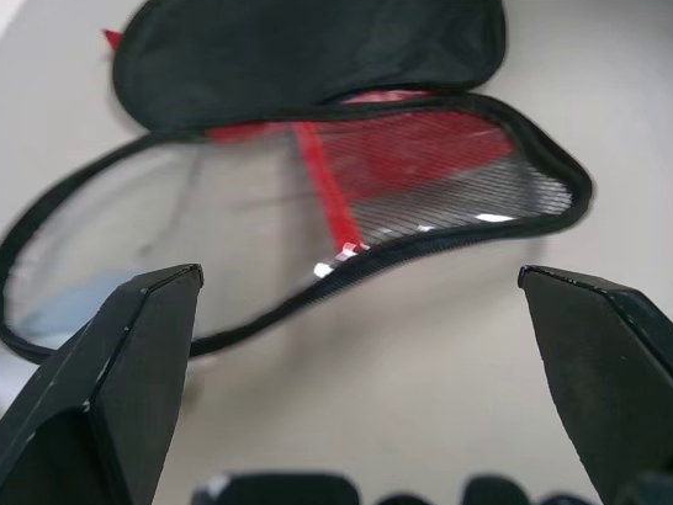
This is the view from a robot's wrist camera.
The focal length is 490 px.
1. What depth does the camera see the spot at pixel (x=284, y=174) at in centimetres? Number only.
26.6
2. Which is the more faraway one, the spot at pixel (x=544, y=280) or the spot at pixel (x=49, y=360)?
spot at pixel (x=544, y=280)
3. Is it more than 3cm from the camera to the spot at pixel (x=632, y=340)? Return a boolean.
True
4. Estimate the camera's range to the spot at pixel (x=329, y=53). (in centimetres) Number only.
30.8
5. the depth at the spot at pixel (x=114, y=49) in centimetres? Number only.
34.4
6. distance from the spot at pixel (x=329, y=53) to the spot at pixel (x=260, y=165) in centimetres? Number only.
9.5
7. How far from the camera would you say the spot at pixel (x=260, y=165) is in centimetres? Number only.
27.2
